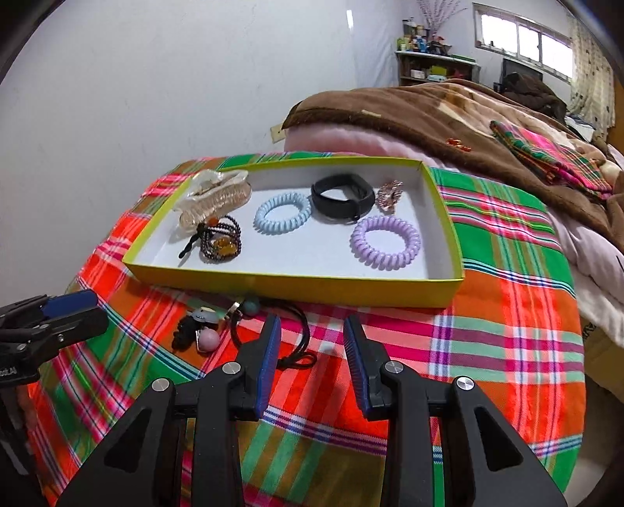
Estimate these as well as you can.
further back: the point at <242, 231> or the point at <304, 91>: The point at <304, 91>.
the point at <475, 143> compared to the point at <261, 429>, nearer: The point at <261, 429>.
the point at <304, 91> → the point at <388, 141> length: 104.7 centimeters.
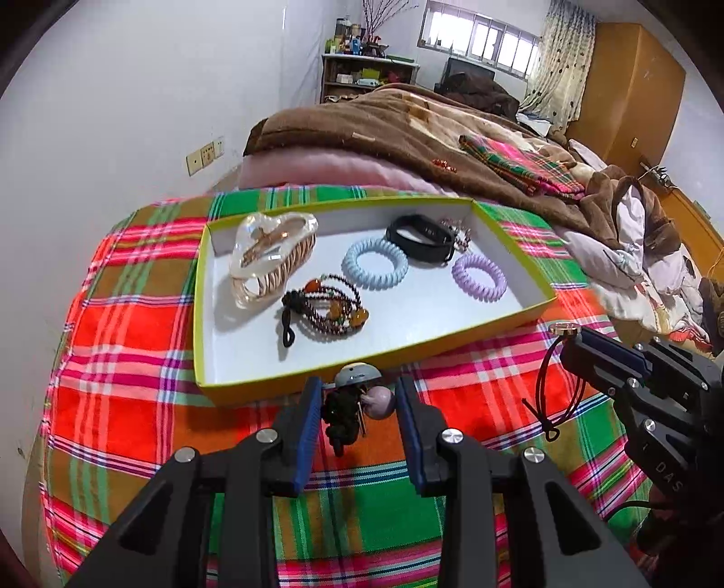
further back: the point at <495, 191> or the point at <476, 304>: The point at <495, 191>.
the point at <373, 120> compared to the point at <469, 384>, nearer: The point at <469, 384>.
the point at <373, 120> → the point at <191, 256> length: 45.9 centimeters.
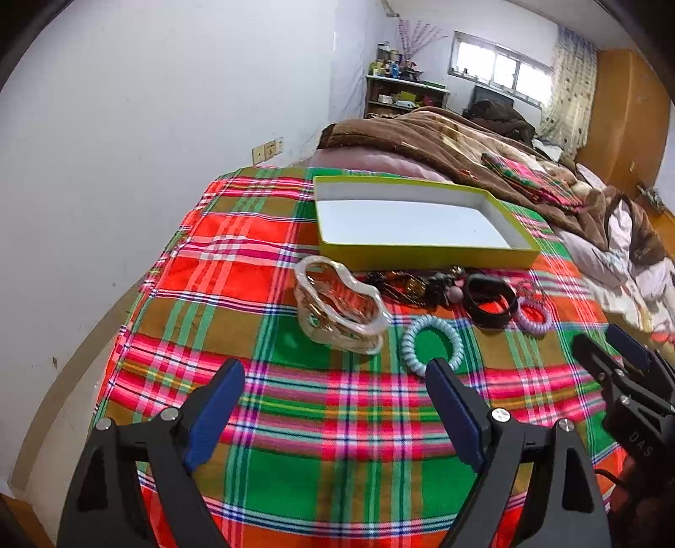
further back: the point at <528, 237> or the point at <540, 304>: The point at <528, 237>.
the point at <381, 318> compared to the point at <364, 100>, nearer: The point at <381, 318>.
the point at <311, 384> → the point at <381, 318> length: 6.6 centimeters.
